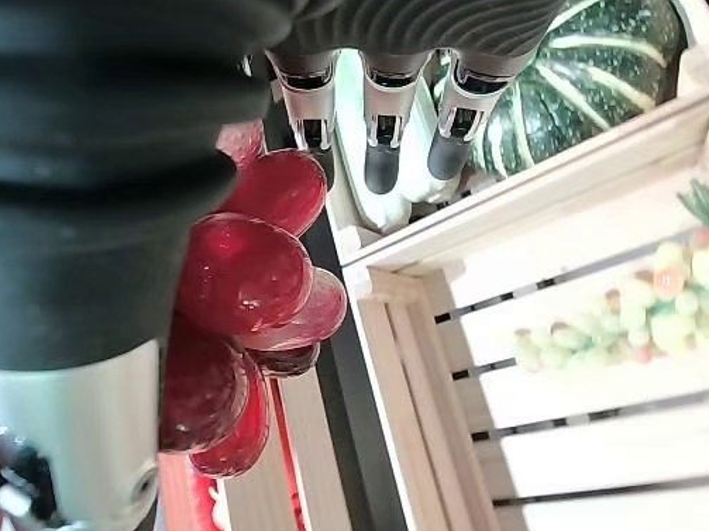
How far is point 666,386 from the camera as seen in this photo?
1.388 feet

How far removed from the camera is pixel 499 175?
0.46 metres

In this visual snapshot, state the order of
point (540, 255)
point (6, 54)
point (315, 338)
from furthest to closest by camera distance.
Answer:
point (540, 255) > point (315, 338) > point (6, 54)

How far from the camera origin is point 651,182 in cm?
44.1

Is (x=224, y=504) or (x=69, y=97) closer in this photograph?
(x=69, y=97)

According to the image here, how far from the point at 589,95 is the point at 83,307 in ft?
1.43

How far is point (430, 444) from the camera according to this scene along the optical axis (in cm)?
48.6

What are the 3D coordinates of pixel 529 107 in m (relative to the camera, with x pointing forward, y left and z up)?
(0.423, -0.158, 0.141)

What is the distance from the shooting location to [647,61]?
0.38 metres

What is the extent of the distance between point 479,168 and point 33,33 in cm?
48.2

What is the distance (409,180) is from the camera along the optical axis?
500 mm

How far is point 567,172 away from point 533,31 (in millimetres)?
327

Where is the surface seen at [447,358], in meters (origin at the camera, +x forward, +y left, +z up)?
(0.549, -0.115, -0.117)

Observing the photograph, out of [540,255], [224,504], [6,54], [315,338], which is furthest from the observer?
[540,255]

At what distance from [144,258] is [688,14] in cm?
46.2

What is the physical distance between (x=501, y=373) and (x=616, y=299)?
14.5cm

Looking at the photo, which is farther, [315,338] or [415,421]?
[415,421]

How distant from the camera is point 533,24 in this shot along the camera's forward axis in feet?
0.30

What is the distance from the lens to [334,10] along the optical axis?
3.01 inches

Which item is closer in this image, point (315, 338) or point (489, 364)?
point (315, 338)

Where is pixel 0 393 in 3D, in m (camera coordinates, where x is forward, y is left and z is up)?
(0.061, 0.048, -0.018)

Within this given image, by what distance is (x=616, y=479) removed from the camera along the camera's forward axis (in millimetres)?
434

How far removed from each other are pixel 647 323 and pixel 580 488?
0.617 ft
